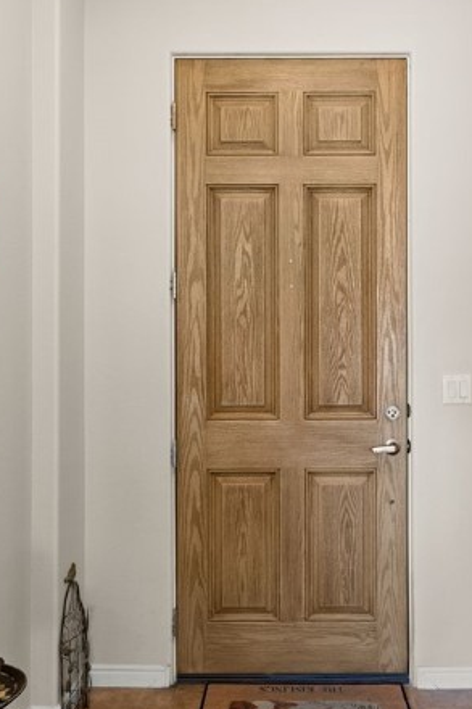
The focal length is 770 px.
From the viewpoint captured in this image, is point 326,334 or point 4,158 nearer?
point 4,158

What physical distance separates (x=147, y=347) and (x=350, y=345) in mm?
743

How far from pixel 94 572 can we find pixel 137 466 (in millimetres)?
421

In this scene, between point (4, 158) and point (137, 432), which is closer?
point (4, 158)

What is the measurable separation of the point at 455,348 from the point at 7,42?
178 cm

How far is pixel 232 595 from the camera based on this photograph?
2874 mm

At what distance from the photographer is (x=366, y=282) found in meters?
2.81

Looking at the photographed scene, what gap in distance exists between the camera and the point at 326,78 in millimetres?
2795

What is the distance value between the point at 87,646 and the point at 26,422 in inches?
34.9

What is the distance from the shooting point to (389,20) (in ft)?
9.00

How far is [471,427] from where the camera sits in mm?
2774

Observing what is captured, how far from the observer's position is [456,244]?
2754 millimetres

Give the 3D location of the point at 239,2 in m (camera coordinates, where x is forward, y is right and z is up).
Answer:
(2.77, 0.01, 1.27)

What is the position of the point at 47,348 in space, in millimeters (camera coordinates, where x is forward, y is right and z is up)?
(2571, -612, 19)

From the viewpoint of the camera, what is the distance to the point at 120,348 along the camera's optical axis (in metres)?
2.86

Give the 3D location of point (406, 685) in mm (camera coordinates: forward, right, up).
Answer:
(2804, 626, -1209)

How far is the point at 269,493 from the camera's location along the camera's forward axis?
9.36 feet

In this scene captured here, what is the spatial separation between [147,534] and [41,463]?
1.71 ft

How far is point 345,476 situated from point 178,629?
0.84 meters

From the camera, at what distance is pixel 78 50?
2.76 metres

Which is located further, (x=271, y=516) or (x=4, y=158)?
(x=271, y=516)
